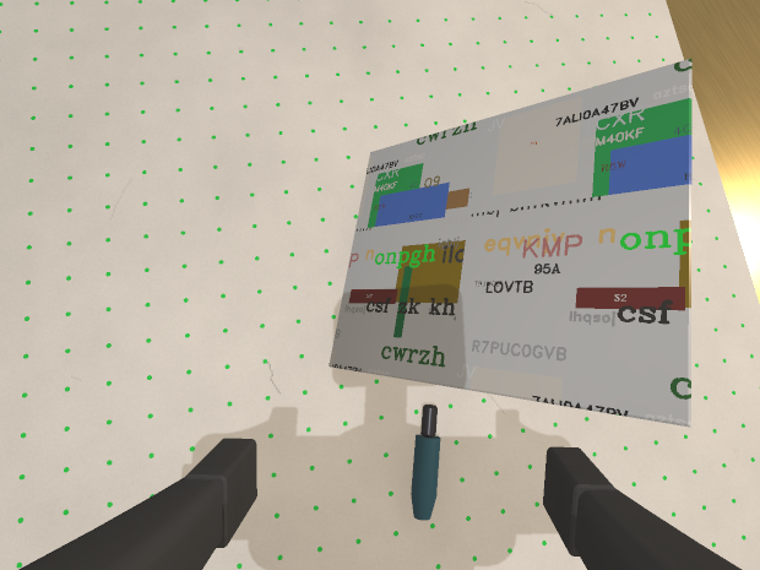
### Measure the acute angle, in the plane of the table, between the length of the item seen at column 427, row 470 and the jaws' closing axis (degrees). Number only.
87

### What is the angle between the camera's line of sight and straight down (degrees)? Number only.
12

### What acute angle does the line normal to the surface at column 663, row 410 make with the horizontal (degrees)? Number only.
49

